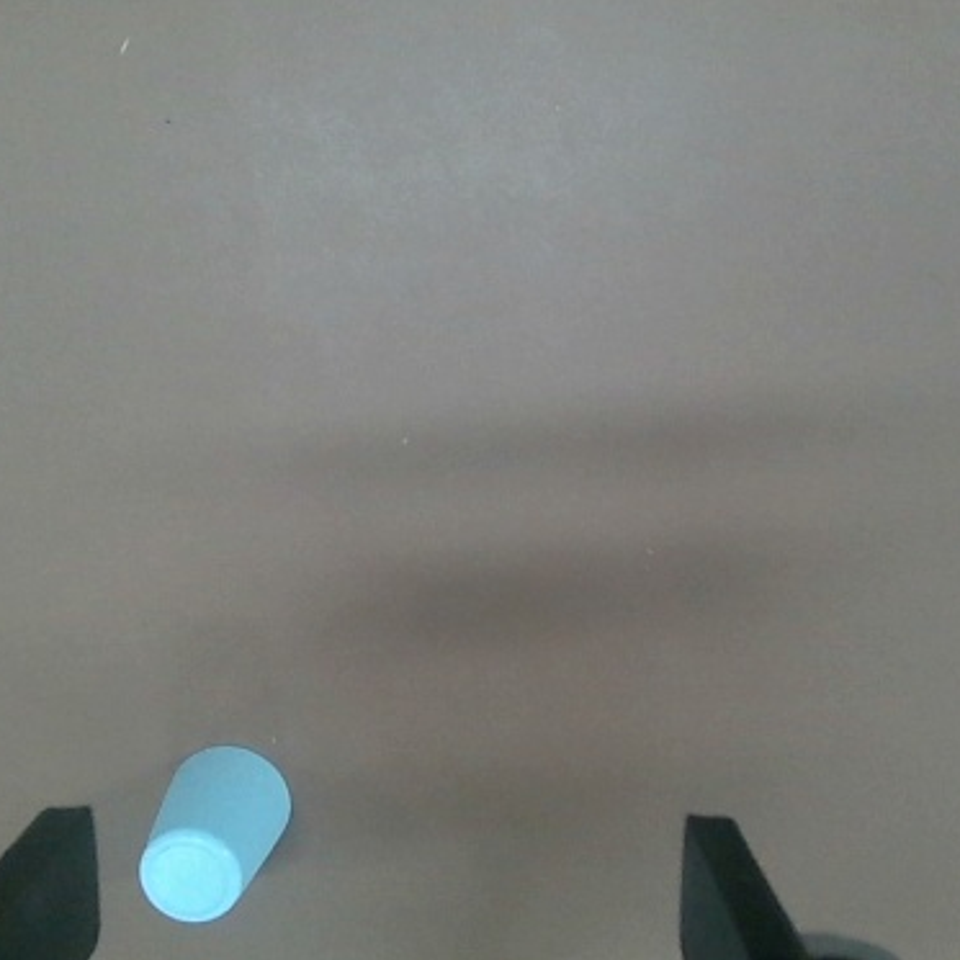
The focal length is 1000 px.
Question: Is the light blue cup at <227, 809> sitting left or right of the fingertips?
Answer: The light blue cup at <227, 809>? left.

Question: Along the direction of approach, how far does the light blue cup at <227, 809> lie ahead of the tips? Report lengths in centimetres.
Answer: 37.6 cm from the fingertips.

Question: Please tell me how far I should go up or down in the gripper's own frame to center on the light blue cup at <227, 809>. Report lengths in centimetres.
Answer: Shift 17.3 cm down.

